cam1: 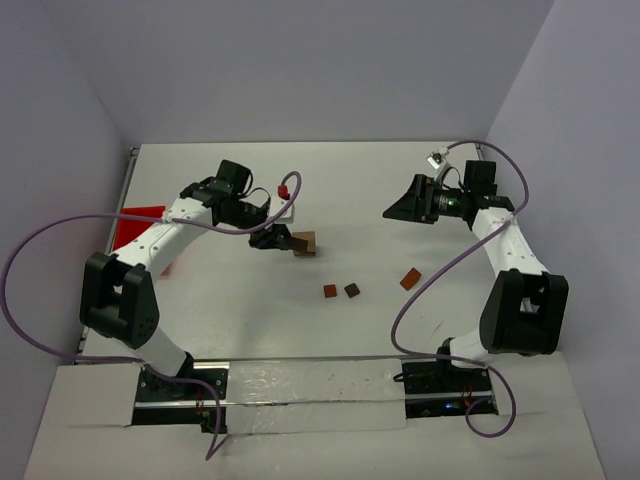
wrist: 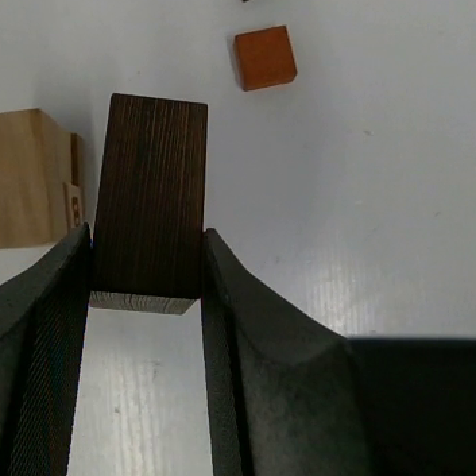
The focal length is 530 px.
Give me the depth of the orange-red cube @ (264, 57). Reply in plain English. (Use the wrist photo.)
293mm from the camera.
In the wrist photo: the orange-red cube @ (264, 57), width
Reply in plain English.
Just about 31mm.
